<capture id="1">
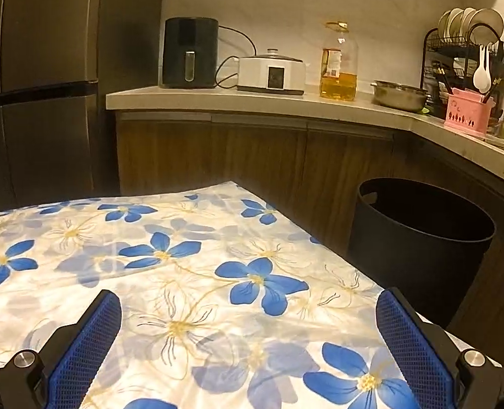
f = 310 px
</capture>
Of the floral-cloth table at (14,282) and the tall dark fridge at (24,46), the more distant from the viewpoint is the tall dark fridge.
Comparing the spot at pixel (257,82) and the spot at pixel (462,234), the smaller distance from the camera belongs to the spot at pixel (462,234).
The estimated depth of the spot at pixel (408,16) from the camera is 122.7 centimeters.
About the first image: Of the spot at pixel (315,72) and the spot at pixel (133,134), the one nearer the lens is the spot at pixel (133,134).
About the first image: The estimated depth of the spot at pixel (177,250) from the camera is 37.8 centimeters.
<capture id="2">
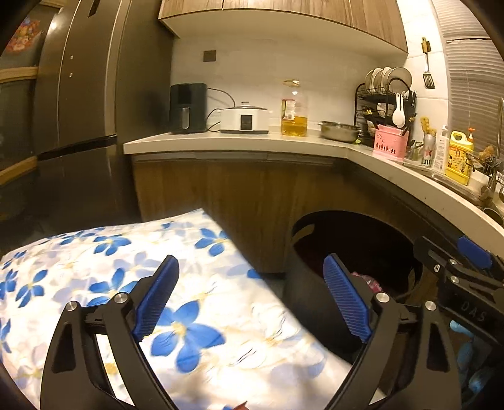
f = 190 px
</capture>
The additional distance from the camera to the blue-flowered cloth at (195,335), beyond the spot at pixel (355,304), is 12.2 centimeters.
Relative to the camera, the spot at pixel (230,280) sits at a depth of 29.6 centimeters.
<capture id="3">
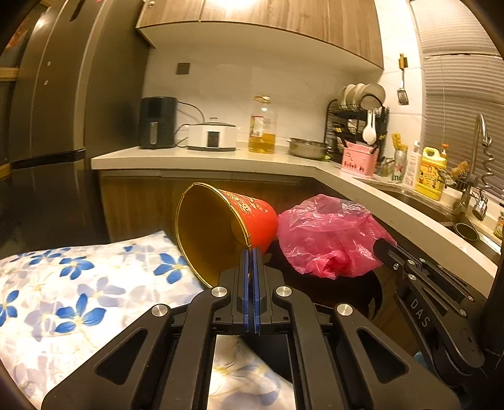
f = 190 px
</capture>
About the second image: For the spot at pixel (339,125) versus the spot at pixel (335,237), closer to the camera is the spot at pixel (335,237).
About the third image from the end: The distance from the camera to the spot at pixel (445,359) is 6.5 centimeters.
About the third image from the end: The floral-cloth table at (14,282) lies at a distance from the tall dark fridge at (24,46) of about 82.4 centimeters.
